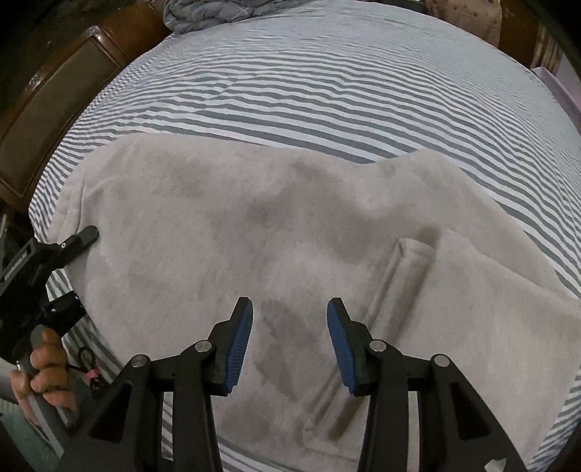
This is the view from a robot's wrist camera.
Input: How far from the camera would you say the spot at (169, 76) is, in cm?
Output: Maybe 33.7 cm.
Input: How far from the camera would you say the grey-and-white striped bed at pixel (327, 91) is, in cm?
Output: Maybe 21.8 cm.
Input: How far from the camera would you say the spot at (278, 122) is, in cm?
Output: Maybe 20.6 cm.
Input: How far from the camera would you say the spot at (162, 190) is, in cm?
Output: Maybe 19.5 cm.
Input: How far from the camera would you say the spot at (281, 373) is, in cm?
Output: Maybe 13.1 cm.
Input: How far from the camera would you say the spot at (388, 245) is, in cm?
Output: Maybe 14.8 cm.
